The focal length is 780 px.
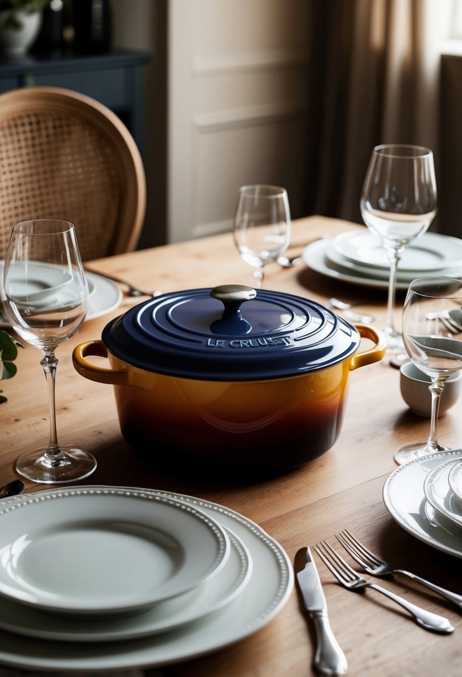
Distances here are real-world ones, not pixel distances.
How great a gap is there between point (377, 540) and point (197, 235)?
2933 mm

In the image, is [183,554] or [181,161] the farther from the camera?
[181,161]

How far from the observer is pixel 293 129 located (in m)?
3.71

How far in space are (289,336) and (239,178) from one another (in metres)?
2.91

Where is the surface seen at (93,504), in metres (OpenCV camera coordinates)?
(-0.12, 0.15, 0.69)

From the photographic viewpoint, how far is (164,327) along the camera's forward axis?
0.82 m

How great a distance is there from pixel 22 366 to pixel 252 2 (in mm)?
2759

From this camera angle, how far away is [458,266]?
1391 mm

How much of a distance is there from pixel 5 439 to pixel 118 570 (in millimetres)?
327

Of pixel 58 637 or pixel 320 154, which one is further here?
pixel 320 154

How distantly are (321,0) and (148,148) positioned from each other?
3.46 feet

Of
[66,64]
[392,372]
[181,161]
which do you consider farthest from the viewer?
[181,161]

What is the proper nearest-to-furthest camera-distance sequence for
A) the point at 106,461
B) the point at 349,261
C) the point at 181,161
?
the point at 106,461, the point at 349,261, the point at 181,161

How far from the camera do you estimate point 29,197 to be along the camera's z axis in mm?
1828

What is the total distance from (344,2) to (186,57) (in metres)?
0.76

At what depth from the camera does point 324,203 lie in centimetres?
360

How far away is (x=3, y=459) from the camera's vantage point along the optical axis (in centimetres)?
84

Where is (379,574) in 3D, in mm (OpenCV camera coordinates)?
(125, 198, 658)

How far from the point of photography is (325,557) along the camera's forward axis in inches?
26.8

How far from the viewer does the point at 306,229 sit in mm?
1752

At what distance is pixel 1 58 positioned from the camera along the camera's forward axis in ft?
9.09

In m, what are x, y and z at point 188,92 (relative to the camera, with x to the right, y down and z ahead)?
(-0.18, -1.03, 3.28)

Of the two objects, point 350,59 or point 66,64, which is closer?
point 66,64
